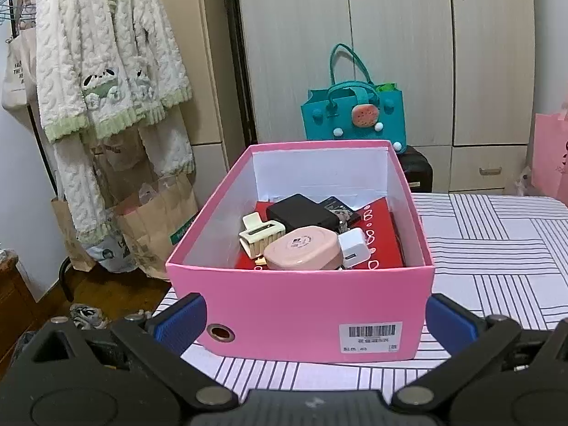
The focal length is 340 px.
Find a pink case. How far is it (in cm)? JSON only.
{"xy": [300, 249], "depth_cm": 34.5}
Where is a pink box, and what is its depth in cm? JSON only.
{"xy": [298, 300], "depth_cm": 24.9}
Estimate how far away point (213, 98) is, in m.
1.227
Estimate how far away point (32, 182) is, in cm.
112.4
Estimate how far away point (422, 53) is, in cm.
102.3
